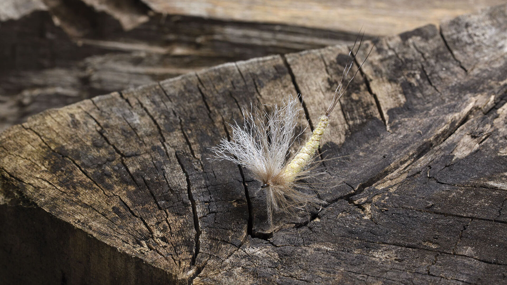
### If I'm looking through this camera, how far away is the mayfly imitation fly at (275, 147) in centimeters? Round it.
14 centimeters

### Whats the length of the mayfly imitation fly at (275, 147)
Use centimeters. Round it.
4 centimeters

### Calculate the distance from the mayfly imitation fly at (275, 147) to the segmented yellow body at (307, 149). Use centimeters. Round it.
1 centimeter

